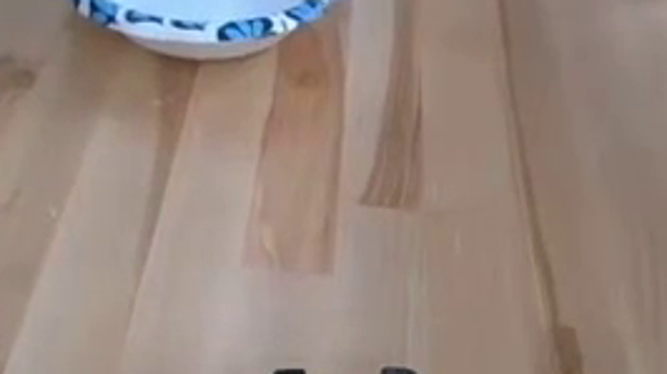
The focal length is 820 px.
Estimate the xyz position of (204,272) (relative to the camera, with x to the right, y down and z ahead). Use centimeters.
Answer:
(-6.0, 4.0, 37.2)

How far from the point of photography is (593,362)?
1.162ft

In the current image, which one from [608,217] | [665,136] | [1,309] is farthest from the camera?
[665,136]

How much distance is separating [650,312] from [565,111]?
0.148 m

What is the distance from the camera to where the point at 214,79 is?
48.3cm

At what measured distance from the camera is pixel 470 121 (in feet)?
1.549

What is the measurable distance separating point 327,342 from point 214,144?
142 mm

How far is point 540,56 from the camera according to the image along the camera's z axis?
20.77 inches

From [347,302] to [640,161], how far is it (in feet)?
0.647

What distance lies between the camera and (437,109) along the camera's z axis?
479 mm

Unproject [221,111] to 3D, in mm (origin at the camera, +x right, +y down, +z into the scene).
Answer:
(-63, -41, 461)

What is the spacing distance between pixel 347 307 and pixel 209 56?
188 mm

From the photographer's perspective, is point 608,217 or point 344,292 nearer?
point 344,292

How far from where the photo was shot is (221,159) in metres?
0.431

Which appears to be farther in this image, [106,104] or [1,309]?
[106,104]

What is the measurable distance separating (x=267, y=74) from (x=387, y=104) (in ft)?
0.243

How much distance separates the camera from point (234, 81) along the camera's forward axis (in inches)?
18.99

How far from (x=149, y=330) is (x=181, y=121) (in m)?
0.143

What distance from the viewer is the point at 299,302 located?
36.5 cm

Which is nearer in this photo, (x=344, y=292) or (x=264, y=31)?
(x=344, y=292)

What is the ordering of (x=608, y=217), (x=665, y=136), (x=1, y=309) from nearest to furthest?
(x=1, y=309), (x=608, y=217), (x=665, y=136)

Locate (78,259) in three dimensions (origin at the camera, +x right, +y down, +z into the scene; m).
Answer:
(-0.119, 0.034, 0.372)

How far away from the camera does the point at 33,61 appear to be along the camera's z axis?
48.1 centimetres
